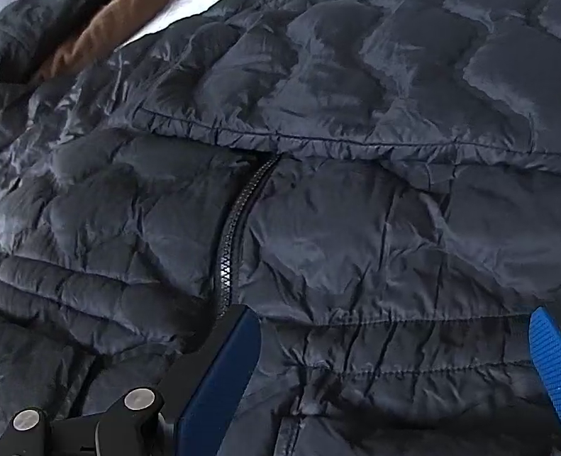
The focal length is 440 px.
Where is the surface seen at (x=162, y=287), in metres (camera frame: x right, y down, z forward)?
(-0.066, 0.033, 0.236)

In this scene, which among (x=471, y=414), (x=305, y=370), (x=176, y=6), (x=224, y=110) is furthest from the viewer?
(x=176, y=6)

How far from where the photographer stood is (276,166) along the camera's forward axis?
251mm

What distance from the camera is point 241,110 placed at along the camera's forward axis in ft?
0.884

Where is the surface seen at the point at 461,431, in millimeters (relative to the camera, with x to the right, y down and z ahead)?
(60, 75, 135)

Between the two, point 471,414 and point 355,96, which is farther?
point 355,96

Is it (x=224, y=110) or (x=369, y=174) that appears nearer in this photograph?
(x=369, y=174)

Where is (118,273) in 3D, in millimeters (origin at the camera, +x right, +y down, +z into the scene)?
(-101, 29, 258)

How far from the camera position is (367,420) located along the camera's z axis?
156mm

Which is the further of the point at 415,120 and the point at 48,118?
the point at 48,118

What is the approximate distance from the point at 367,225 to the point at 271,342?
0.071 meters

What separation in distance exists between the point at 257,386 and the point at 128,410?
0.113 meters

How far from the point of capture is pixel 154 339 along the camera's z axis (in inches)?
8.74

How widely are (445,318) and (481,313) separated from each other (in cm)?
1.5

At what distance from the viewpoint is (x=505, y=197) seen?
180 mm

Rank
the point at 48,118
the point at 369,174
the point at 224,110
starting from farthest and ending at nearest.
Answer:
the point at 48,118, the point at 224,110, the point at 369,174

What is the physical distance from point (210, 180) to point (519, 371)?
0.199m

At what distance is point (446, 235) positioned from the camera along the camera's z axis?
0.188 m

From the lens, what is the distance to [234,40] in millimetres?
324

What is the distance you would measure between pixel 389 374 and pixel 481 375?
3.7cm

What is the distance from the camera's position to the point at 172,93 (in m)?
0.305

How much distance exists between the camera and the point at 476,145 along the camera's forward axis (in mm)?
190

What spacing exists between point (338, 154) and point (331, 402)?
12.9cm
